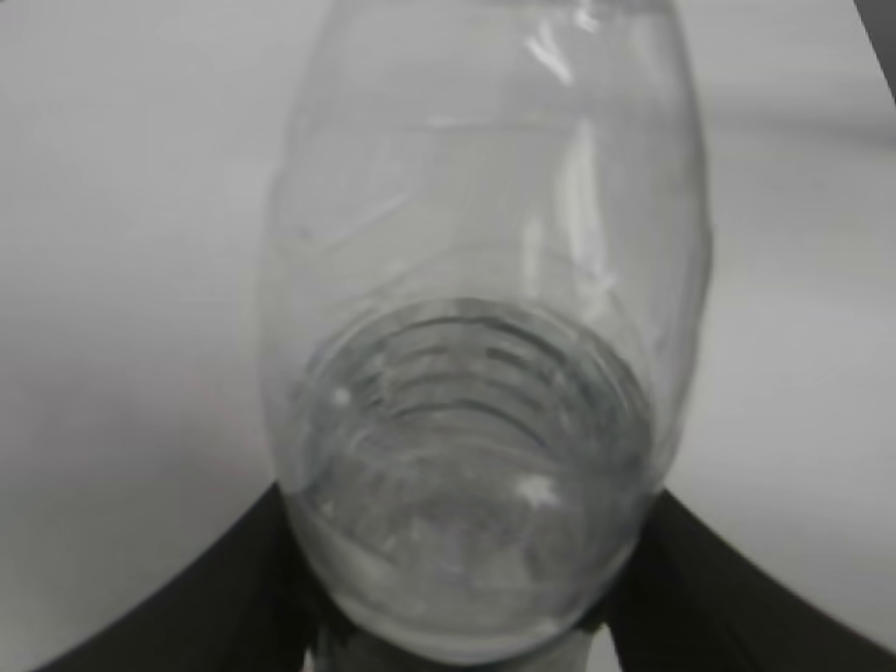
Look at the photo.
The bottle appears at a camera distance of 25.9 cm.
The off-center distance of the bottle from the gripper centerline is 1.0 cm right.
